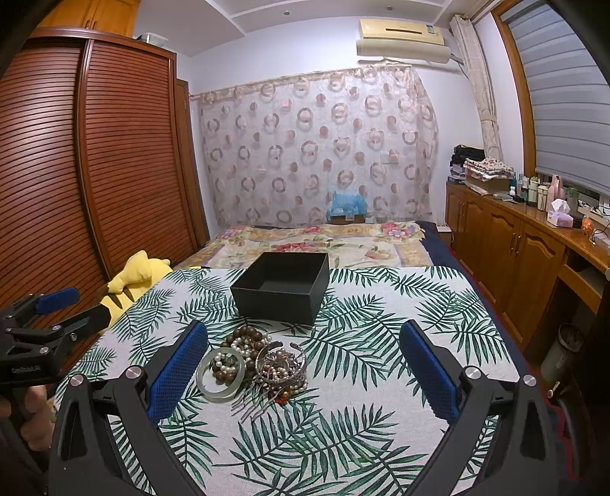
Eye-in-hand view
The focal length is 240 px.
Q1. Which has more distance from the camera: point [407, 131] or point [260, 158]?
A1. point [260, 158]

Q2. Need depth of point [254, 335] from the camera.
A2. around 0.29 m

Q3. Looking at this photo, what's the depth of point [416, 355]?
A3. around 0.09 m

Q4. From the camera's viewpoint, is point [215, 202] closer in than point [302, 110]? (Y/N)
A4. N

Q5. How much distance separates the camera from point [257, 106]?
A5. around 1.91 m

